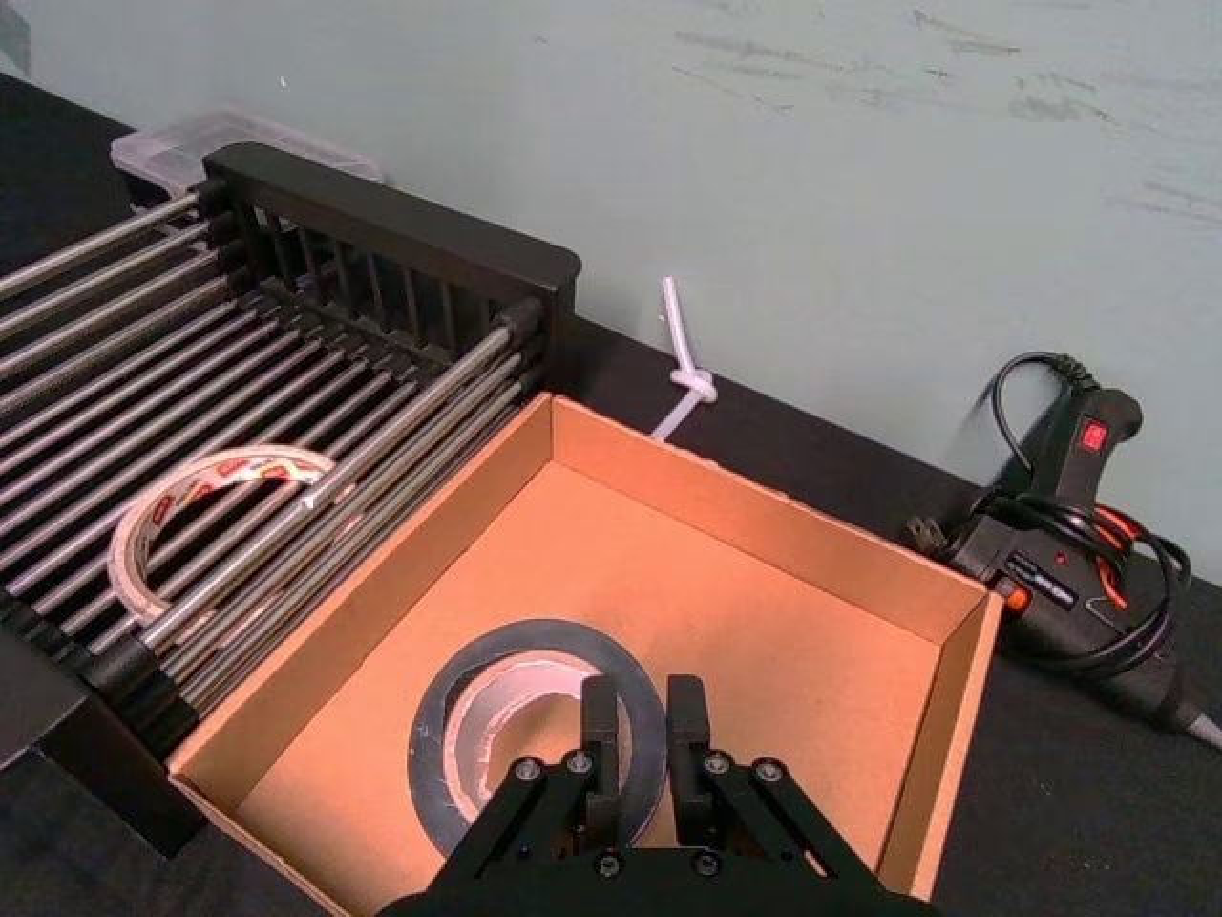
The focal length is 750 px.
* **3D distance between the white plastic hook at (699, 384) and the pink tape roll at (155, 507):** 0.249 meters
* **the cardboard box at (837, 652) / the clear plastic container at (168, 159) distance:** 0.472 meters
